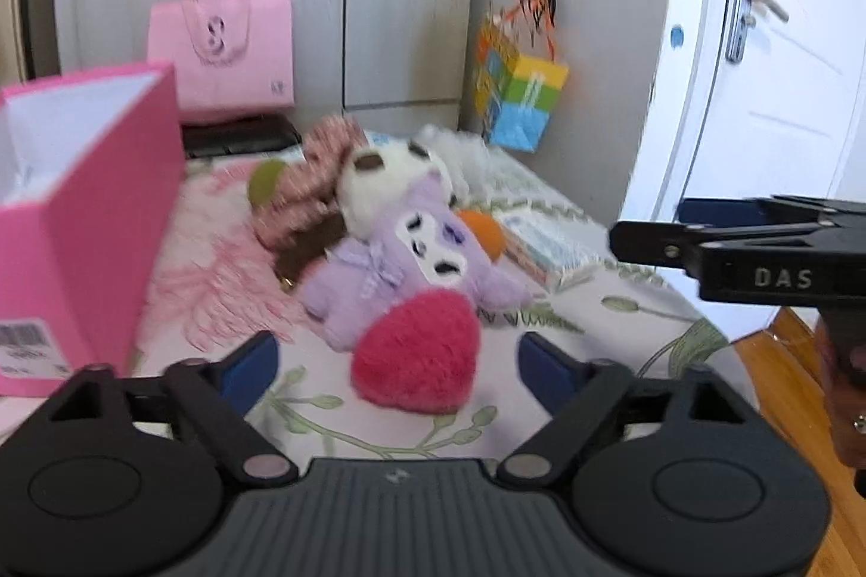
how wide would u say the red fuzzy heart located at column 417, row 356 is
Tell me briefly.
Somewhere near 0.052 m.
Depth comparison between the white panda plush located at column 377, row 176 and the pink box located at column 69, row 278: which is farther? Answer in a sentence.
My answer is the white panda plush.
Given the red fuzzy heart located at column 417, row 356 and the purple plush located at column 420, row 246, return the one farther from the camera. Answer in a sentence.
The purple plush is further.
